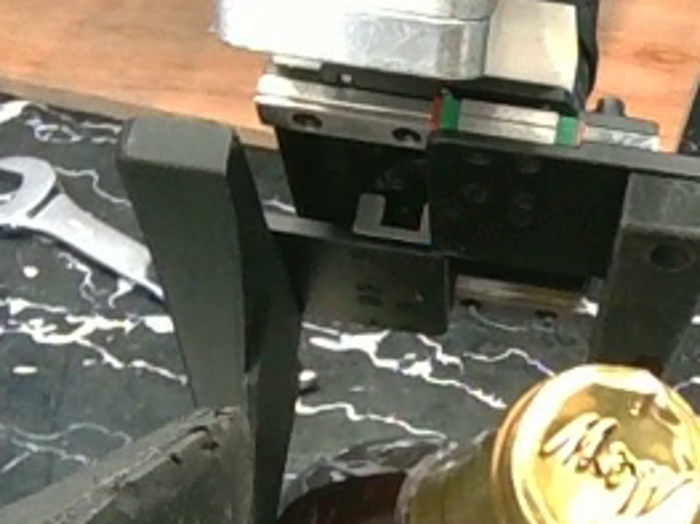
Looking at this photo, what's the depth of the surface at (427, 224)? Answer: 26.5 cm
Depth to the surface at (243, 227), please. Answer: 23.8 cm
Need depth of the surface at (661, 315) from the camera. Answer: 22.7 cm
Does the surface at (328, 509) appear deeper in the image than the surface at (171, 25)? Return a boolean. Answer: False
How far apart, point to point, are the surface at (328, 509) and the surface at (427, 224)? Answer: 7.4 cm
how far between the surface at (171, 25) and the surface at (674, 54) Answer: 28.4 cm
